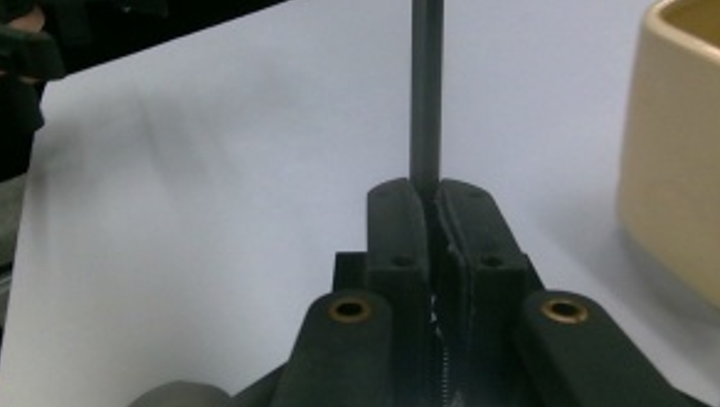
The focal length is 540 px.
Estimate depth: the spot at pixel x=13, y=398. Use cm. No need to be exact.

26 cm.

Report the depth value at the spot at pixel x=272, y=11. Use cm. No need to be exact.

53 cm.

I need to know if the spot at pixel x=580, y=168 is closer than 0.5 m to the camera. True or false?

True.

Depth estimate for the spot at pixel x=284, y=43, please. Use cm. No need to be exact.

48 cm.

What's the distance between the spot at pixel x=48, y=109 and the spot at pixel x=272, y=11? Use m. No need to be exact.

0.23 m.

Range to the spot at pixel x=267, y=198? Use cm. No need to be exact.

33 cm.

